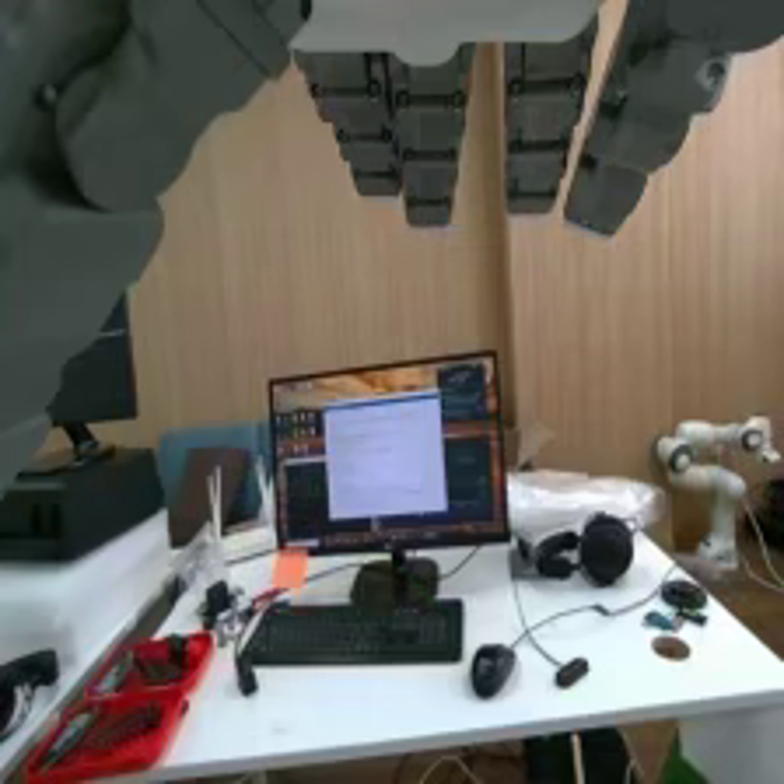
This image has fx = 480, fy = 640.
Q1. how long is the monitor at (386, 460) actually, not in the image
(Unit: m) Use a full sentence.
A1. Measured along its longest side, the monitor at (386, 460) is about 0.520 m.

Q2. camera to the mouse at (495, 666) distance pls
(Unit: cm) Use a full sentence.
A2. Relative to the camera, the mouse at (495, 666) sits at a depth of 78.8 cm.

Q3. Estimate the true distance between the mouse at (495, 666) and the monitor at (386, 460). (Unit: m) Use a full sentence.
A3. A straight line from the mouse at (495, 666) to the monitor at (386, 460) would be 0.413 m long.

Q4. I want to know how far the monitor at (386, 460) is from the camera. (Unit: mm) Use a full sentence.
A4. From the lens, the monitor at (386, 460) is about 1081 mm away.

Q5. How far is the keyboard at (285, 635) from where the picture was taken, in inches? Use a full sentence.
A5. From where the picture was taken, the keyboard at (285, 635) is about 38.4 in away.

